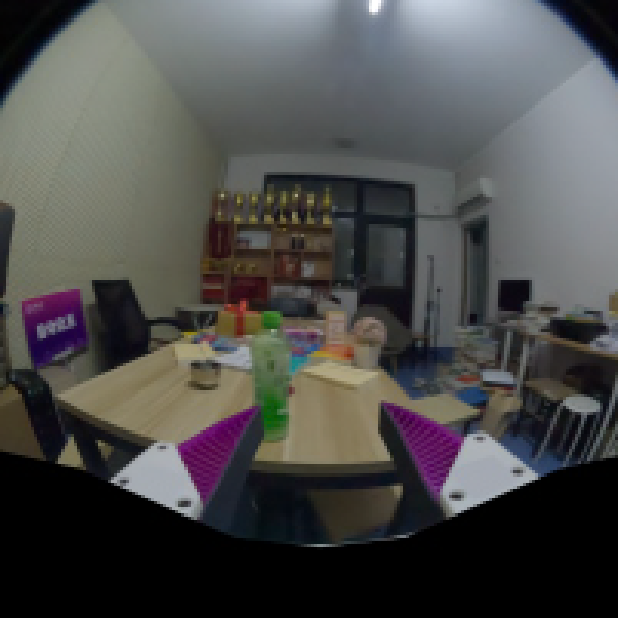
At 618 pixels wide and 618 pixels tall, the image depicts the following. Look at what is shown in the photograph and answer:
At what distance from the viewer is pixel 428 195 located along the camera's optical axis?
12.671 ft

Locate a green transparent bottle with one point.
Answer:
(275, 385)

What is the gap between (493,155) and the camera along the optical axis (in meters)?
2.497

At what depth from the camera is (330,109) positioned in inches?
101.68

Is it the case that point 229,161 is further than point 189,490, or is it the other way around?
point 229,161

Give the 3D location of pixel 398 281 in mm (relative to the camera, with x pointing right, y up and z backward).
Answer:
(1385, 429, -4016)

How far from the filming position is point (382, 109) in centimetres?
245.1

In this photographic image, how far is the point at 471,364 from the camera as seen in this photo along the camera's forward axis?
7.085 feet

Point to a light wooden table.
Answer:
(330, 422)

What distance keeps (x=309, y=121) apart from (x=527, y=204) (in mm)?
2865

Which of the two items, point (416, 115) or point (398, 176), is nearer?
point (416, 115)

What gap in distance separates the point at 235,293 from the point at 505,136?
4.407 m

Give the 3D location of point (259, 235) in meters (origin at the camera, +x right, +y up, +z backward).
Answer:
(-0.743, 1.098, -3.872)

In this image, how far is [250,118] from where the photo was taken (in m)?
2.775

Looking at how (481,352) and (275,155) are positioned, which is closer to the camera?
(481,352)

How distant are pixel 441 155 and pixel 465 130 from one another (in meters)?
0.841

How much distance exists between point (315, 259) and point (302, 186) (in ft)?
3.993

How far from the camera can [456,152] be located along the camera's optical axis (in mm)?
3085

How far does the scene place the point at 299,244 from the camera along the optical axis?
387.6 cm

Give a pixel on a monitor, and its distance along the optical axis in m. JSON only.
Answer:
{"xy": [518, 296], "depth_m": 2.216}
